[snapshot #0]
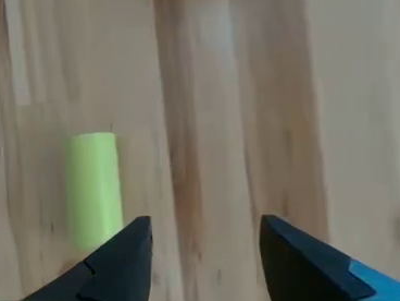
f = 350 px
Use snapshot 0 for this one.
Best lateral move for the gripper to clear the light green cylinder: right.
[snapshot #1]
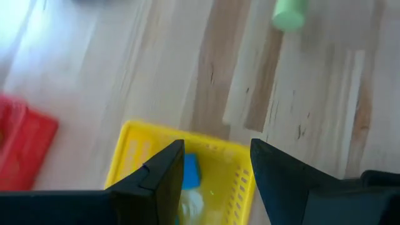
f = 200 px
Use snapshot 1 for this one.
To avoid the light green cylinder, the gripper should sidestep left.
